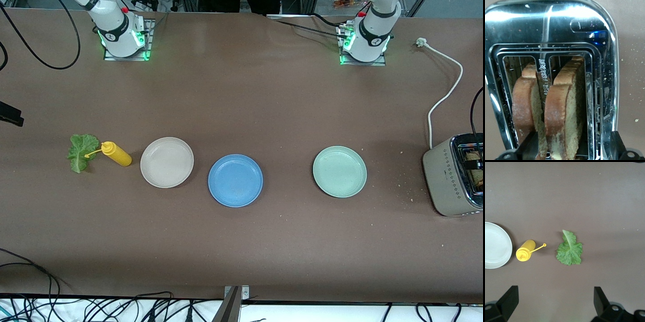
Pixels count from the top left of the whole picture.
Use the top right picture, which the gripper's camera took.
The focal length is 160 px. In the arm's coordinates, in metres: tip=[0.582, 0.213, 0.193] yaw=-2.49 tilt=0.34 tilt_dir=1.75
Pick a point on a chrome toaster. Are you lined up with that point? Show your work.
Chrome toaster: pixel (607, 60)
Where the gripper would land: (574, 137)
Gap right in the picture ≈ 0.031 m
Gap up in the picture ≈ 0.079 m
Picture right, in the arm's axes = (cos(yaw), sin(yaw)) = (cos(-2.49), sin(-2.49)) = (-0.795, -0.606)
Picture up, in the arm's axes = (-sin(yaw), cos(yaw)) = (0.606, -0.795)
Move = gap right * picture right + gap up * picture up = 0.031 * (-0.795, -0.606) + 0.079 * (0.606, -0.795) = (0.023, -0.082) m
Goal = tip + move = (0.582, 0.213) + (0.023, -0.082) = (0.605, 0.131) m
Distance to move = sqrt(0.023^2 + (-0.082)^2) = 0.085 m
Lined up (within 0.02 m)? 0.085 >= 0.02, so no
